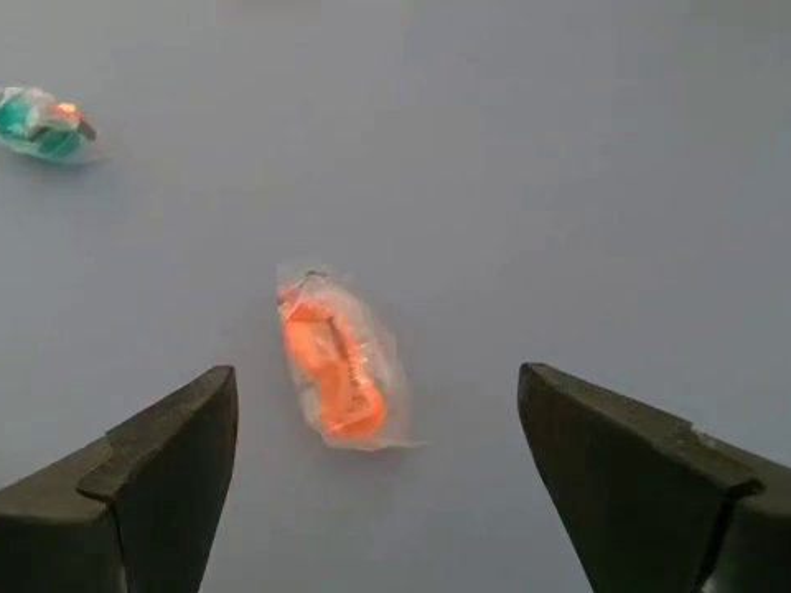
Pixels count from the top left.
Left or right of the gripper: the tiny teal candy at (42, 129)? Left for the tiny teal candy at (42, 129).
Which one, up or down in the camera frame, makes the tool point straight at the tiny teal candy at (42, 129)? Move up in the image.
What is the forward (approach-axis) distance from the jaw tips to the tiny teal candy at (42, 129), in cm? Roughly 12.9 cm.
